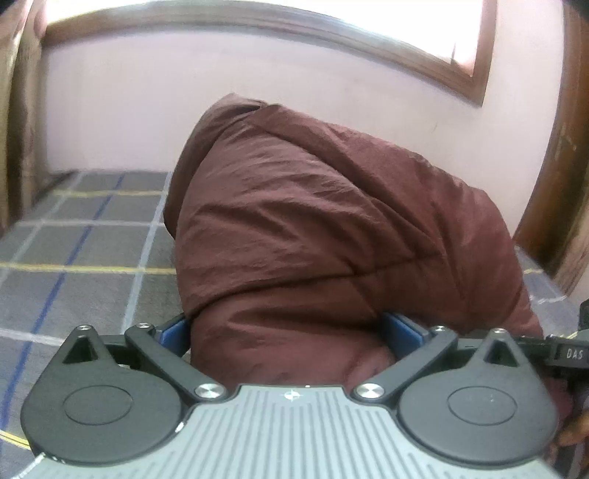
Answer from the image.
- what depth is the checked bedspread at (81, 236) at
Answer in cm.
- It's about 31.9cm away.
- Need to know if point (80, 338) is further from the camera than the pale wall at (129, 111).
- no
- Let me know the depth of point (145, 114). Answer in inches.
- Looks like 18.4in.
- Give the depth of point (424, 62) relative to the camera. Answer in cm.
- Point (424, 62) sits about 49.1cm away.
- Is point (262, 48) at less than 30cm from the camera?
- no
